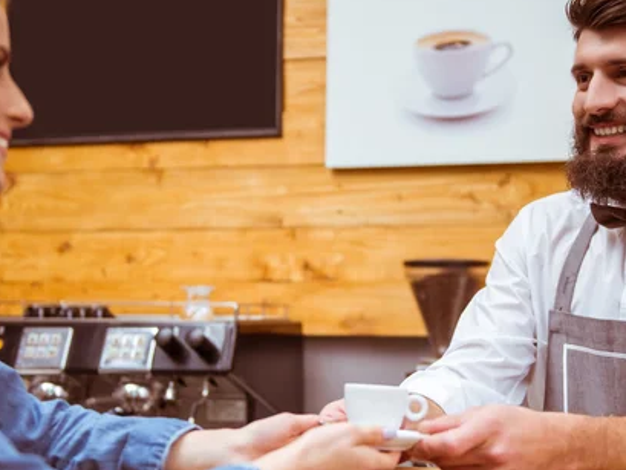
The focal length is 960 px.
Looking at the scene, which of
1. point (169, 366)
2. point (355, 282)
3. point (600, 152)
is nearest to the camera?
point (600, 152)

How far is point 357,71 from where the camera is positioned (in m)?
2.61

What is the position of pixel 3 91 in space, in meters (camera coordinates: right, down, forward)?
(-0.30, -0.14, 0.95)

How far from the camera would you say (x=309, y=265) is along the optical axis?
2646 millimetres

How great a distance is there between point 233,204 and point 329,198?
0.29 metres

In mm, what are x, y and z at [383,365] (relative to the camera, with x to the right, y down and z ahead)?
(191, 352, 2578)

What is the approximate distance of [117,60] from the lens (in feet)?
9.56

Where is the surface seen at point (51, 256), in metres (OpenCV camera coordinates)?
(-0.78, 0.06, 2.89)

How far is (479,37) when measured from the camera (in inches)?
98.6

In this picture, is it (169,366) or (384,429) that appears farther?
(169,366)

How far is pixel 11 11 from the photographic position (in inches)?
119

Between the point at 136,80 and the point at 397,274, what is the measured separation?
3.27 feet

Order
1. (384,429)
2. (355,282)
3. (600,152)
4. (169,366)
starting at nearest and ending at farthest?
1. (384,429)
2. (600,152)
3. (169,366)
4. (355,282)

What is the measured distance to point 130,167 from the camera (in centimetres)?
284

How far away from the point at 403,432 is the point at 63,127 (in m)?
2.11

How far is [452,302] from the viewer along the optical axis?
2.31m

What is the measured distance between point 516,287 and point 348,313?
820 millimetres

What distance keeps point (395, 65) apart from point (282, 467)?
5.94 feet

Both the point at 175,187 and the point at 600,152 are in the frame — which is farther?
the point at 175,187

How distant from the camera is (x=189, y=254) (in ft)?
9.07

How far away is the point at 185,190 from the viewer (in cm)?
278

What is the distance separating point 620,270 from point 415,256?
2.72ft

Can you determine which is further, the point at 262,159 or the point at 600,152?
the point at 262,159
